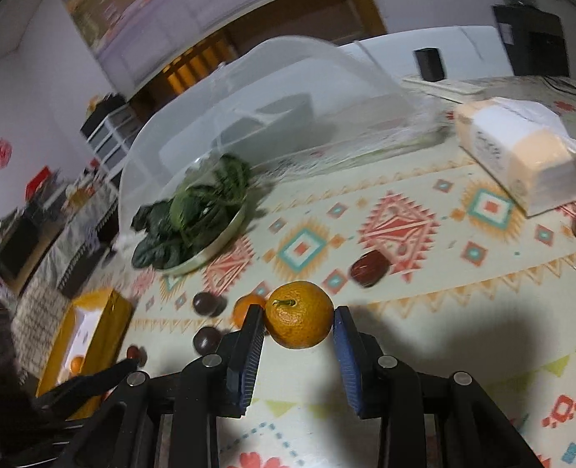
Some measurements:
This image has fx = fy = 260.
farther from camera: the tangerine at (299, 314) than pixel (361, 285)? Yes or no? No
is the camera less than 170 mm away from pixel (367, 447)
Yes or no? Yes
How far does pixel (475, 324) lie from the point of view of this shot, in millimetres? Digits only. 120
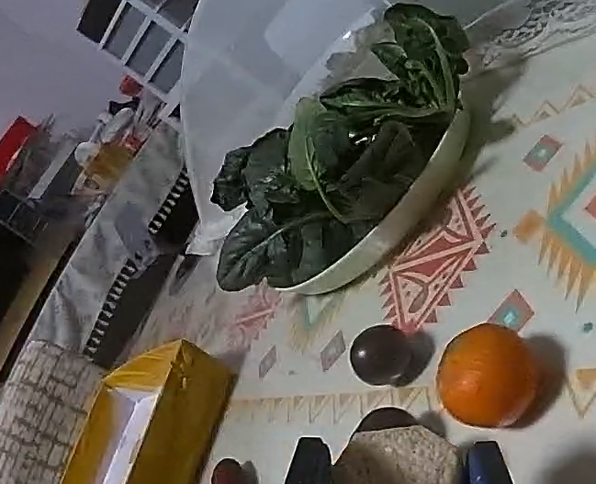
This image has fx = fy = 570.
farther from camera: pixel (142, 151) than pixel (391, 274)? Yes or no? Yes
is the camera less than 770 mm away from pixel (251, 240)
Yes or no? Yes
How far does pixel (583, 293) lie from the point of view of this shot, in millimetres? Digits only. 170
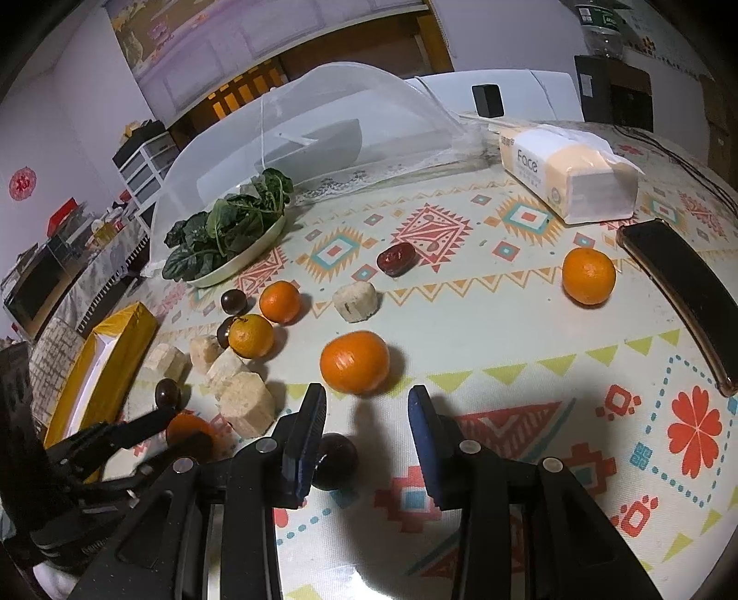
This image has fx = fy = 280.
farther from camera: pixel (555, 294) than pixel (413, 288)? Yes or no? No
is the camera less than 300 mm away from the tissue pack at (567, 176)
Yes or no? Yes
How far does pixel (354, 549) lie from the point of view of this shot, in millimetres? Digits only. 97
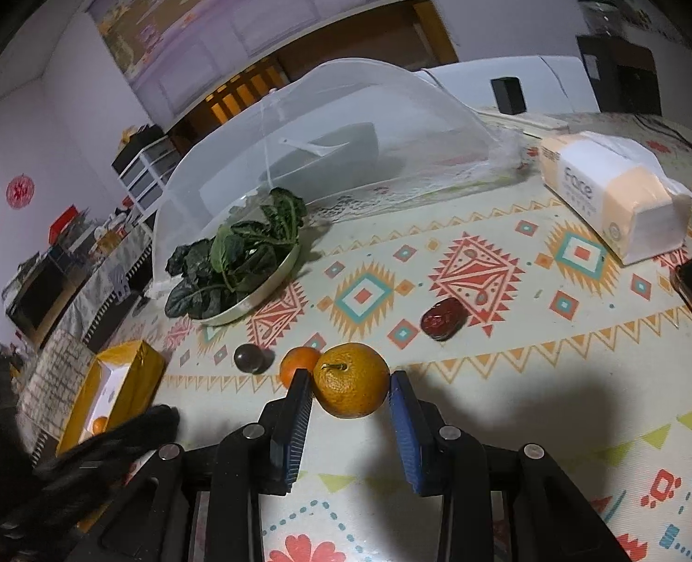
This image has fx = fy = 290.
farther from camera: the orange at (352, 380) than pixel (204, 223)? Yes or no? No
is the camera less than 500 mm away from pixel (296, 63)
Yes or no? No
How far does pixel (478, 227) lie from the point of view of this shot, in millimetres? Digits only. 232
